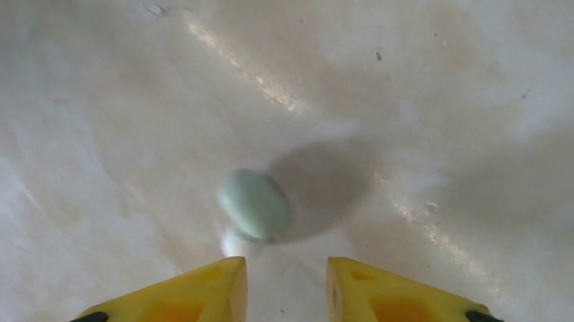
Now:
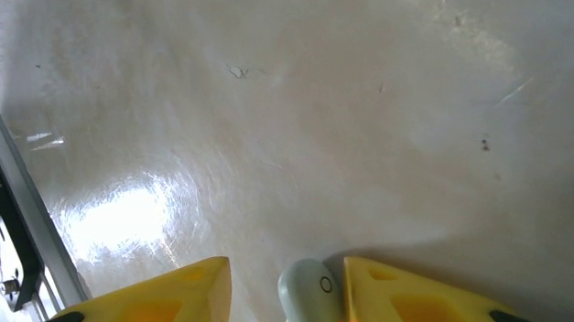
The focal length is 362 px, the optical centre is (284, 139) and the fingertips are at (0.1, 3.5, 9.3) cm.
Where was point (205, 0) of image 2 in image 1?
out of view
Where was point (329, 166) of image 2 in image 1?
[258, 89]
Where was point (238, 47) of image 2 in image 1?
out of view
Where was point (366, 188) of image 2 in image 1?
[293, 102]
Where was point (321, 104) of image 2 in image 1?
[250, 36]
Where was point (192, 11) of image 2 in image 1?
out of view
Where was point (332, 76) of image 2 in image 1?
[261, 12]
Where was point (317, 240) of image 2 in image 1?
[247, 158]
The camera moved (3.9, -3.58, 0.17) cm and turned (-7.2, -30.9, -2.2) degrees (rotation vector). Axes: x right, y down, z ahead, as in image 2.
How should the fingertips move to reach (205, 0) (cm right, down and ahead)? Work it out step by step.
Match in image 1: out of view, so can't triangulate
Depth by eye ≈ 11.7 cm
Right of the camera = (x − centre x) × depth / focal length = (205 − 284) × 11.7 / 362 = -2.6 cm
Down from the camera = (y − centre y) × depth / focal length = (0 − 139) × 11.7 / 362 = -4.5 cm
Offset = (right, down, depth) − fingertips = (-2.6, -4.5, 11.7) − (0.1, 3.5, 9.3) = (-2.7, -8.0, 2.4) cm
Between the fingers? no
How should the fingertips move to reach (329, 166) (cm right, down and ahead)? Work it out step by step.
Match in image 1: (258, 89)
Lens distortion: small
Corrected for the turn = (258, 89) rotated by (7.2, 30.9, 2.2) degrees = (473, 34)
Disparity in x = 473 − 329 = 144 px
Pixels from centre = 473 − 284 = 189 px
Depth = (focal length × move right − pixels from centre × move ahead) / disparity = (362 × 3.9 − 189 × 0.17) / 144 = (1411.8 − 32.13) / 144 = 1379.67 / 144 = 9.6 cm
Right of the camera = (x − centre x) × depth / focal length = (329 − 284) × 9.6 / 362 = 1.2 cm
Down from the camera = (y − centre y) × depth / focal length = (166 − 139) × 9.6 / 362 = 0.7 cm
Offset = (right, down, depth) − fingertips = (1.2, 0.7, 9.6) − (0.1, 3.5, 9.3) = (1.1, -2.8, 0.3) cm
Between the fingers? no
